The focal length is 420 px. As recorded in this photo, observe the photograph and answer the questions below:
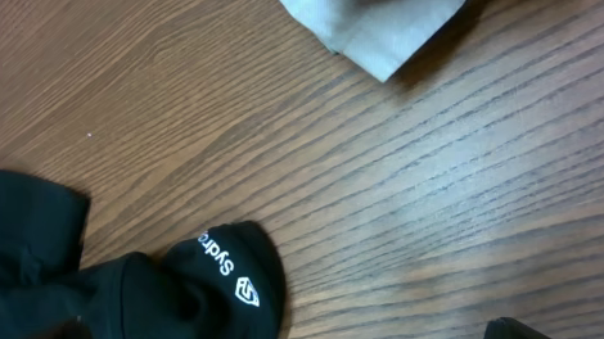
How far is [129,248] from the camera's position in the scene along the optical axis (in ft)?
1.019

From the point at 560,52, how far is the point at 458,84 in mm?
48

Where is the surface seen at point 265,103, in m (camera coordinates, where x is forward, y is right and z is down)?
(0.273, -0.024, -0.043)

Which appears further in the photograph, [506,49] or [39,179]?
[39,179]

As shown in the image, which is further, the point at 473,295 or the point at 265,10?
the point at 265,10

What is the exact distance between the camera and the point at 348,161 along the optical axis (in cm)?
24.7

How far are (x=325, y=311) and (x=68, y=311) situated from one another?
0.587ft

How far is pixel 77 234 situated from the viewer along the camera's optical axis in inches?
12.98

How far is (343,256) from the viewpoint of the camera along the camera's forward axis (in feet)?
0.797

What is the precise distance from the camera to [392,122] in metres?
0.239

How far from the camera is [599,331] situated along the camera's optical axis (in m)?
0.192

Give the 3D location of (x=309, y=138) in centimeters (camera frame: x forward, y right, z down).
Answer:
(25.8, 0.4, -1.9)

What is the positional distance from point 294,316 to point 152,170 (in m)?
0.150

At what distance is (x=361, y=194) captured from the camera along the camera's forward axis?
0.794ft

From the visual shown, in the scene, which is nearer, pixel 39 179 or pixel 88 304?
pixel 88 304

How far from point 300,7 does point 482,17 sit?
0.096 m

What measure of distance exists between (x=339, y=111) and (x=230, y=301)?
0.437 ft

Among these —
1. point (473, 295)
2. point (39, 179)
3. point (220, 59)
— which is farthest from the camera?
point (39, 179)

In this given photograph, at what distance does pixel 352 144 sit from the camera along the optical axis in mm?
247

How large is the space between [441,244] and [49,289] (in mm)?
272

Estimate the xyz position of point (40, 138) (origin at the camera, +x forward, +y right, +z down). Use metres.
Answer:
(0.364, -0.234, -0.028)

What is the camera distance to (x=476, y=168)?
21.9 cm

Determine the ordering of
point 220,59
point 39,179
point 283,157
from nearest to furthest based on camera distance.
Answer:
point 283,157 → point 220,59 → point 39,179
